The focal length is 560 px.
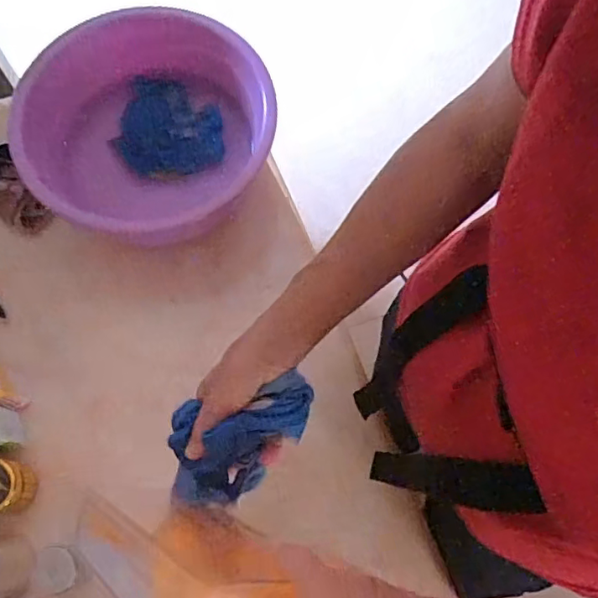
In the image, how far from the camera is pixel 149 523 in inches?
26.84

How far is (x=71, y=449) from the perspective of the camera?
695mm

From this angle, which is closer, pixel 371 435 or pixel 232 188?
pixel 371 435

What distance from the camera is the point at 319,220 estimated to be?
1.399 meters

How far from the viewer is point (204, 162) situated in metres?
0.819

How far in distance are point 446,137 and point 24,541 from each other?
0.633 metres

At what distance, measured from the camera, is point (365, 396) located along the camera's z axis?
580mm

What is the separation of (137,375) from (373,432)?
0.313 m

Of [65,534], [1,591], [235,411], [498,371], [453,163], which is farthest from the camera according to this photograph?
[65,534]

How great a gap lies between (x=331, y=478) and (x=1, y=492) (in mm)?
394

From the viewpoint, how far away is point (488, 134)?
0.385m

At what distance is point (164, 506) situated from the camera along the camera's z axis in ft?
2.267

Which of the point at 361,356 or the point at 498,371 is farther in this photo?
the point at 361,356

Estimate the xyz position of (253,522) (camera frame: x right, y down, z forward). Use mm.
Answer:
(-57, 278, 668)

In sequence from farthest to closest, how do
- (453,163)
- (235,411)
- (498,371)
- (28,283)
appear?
(28,283), (235,411), (453,163), (498,371)

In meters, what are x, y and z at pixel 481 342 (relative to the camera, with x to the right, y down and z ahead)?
(0.114, 0.029, 0.358)

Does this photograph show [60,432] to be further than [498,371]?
Yes

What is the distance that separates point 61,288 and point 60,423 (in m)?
0.190

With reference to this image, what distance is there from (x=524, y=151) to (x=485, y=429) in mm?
175

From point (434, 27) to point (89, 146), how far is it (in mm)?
717

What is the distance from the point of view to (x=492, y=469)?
36.3 centimetres

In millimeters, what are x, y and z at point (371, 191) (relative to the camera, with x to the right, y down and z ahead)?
(53, -79, 431)

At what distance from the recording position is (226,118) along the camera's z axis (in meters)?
0.805
